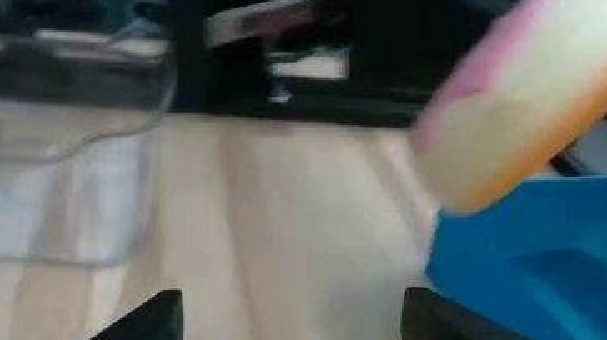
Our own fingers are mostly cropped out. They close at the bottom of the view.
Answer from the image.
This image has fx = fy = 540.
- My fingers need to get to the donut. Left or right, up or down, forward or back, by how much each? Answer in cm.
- Right 6.2 centimeters; up 4.6 centimeters; forward 3.8 centimeters
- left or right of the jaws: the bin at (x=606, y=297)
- Right
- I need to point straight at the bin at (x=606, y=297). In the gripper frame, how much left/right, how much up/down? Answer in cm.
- Right 25.8 centimeters; down 14.0 centimeters
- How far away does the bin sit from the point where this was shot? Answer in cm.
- 41.2 centimeters
